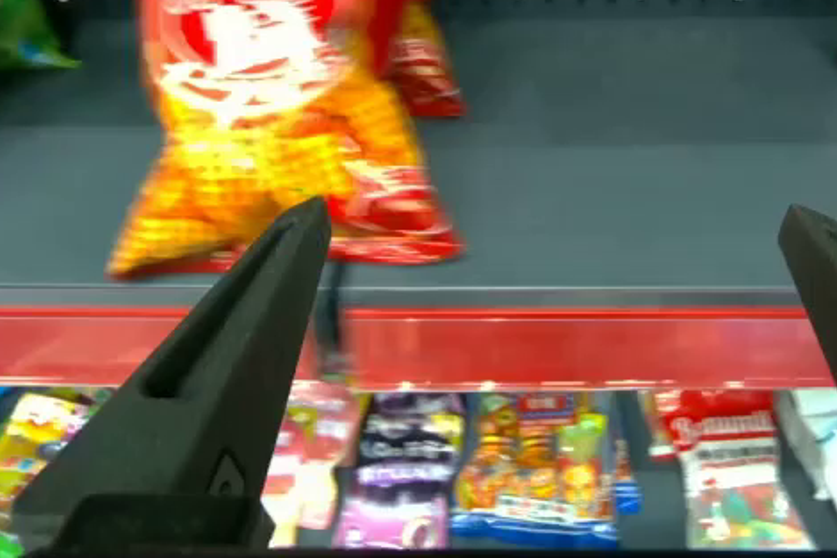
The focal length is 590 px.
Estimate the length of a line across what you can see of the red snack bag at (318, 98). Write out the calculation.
Real size: about 13.9 cm
Edge pixels: (154, 98), (458, 98)
Size in pixels = 458 - 154 = 304 px
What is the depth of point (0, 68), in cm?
34.3
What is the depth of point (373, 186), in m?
0.219
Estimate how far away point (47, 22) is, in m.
0.357
